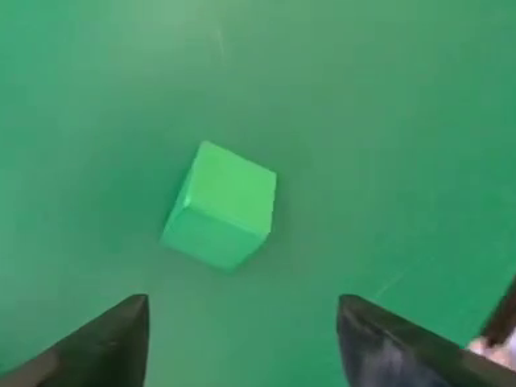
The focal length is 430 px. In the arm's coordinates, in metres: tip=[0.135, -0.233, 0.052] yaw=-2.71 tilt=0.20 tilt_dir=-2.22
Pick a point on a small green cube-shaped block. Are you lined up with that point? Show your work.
Small green cube-shaped block: at (222, 215)
Going straight down, the gripper lands at: (208, 253)
Offset right in the image ≈ 0.003 m
Offset up in the image ≈ 0.018 m
Image right, in the arm's axes = (cos(yaw), sin(yaw)) = (cos(-2.71), sin(-2.71)) = (-0.908, -0.418)
Image up, in the arm's axes = (-sin(yaw), cos(yaw)) = (0.418, -0.908)
Move = offset right × image right + offset up × image up = 0.003 × (-0.908, -0.418) + 0.018 × (0.418, -0.908) = (0.005, -0.018) m
New position = tip + move = (0.135, -0.233) + (0.005, -0.018) = (0.140, -0.251) m
Length of the move = √(0.005² + (-0.018)²) = 0.019 m
Lined up (within 0.02 m)? 0.019 < 0.02, so yes
